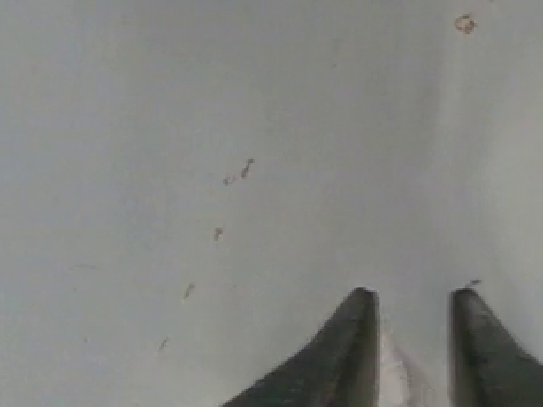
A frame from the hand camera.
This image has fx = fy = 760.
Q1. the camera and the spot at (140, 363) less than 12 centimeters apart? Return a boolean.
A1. False

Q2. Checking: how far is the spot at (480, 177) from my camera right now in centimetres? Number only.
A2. 16.3

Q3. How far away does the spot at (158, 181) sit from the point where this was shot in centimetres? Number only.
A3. 17.3

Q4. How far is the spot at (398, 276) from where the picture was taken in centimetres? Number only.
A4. 17.1

